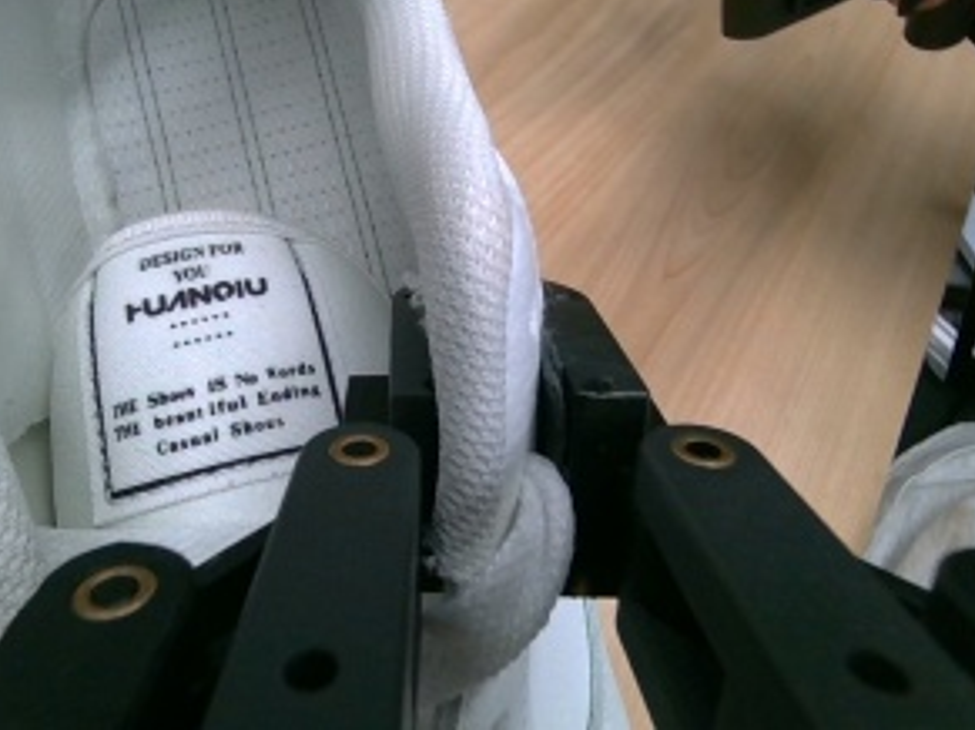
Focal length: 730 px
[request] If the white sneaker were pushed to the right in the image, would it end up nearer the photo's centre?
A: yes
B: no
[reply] A: yes
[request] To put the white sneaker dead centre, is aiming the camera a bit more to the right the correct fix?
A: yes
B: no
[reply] B: no
